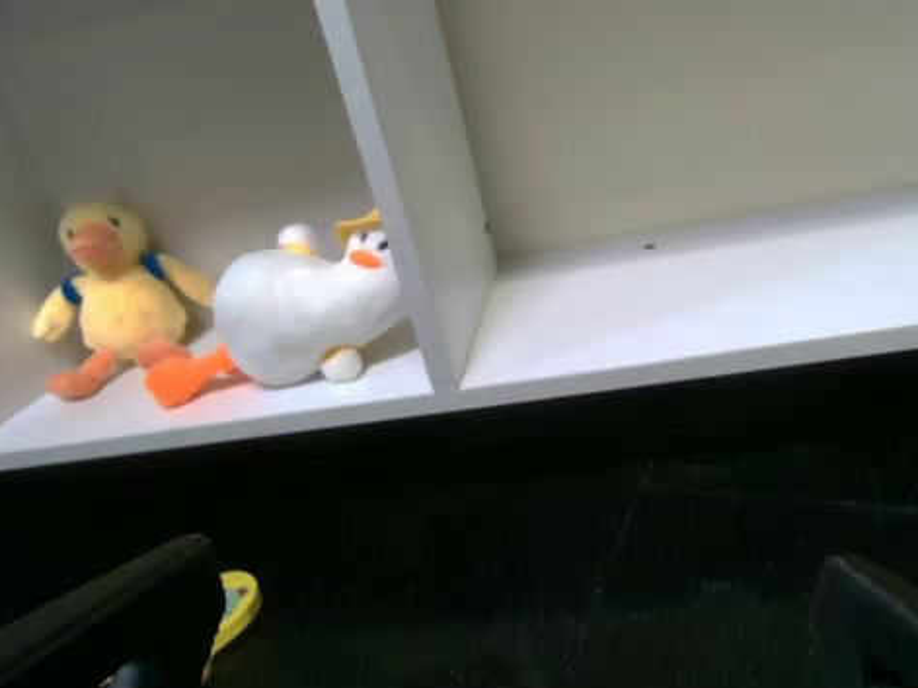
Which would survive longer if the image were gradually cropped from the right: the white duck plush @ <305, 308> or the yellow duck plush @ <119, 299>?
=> the yellow duck plush
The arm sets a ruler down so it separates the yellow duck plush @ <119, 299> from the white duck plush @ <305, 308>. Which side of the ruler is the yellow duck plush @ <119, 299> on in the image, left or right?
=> left
